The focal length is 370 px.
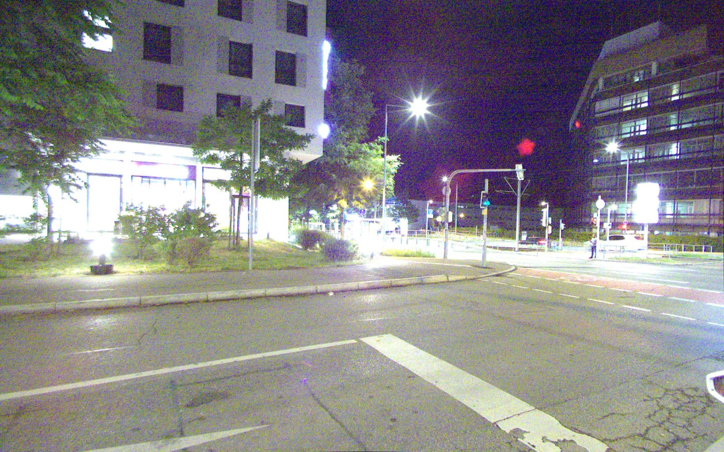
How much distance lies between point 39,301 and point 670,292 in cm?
1300

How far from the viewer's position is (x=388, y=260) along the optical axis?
12.6 meters

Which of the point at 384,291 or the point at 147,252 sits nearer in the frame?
the point at 384,291

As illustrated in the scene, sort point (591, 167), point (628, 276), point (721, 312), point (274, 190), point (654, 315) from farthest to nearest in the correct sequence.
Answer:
point (591, 167)
point (274, 190)
point (628, 276)
point (721, 312)
point (654, 315)

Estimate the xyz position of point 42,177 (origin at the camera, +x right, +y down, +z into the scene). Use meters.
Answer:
(-7.47, -1.13, 8.60)

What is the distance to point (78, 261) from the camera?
908 centimetres

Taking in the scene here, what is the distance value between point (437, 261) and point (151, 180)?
588 inches

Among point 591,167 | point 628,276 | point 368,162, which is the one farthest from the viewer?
point 591,167

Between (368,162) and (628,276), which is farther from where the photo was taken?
(368,162)

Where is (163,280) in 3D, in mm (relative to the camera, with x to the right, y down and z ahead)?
(-4014, 998, 7384)

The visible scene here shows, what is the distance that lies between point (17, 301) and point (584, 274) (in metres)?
14.2

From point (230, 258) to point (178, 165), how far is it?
10.3 metres

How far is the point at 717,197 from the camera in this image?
46.4 m

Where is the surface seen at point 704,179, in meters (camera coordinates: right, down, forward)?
(42.43, -5.88, 46.40)

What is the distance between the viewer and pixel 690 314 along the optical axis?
6.74 metres

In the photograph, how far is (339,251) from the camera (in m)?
12.3

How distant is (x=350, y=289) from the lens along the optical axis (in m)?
8.22

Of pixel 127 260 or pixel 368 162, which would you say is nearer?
pixel 127 260

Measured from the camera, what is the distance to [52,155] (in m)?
10.1

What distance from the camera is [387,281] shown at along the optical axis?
9.24m

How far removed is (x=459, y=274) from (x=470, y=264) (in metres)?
3.19

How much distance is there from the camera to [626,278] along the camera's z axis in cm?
1180

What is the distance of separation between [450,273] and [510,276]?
2.03 meters
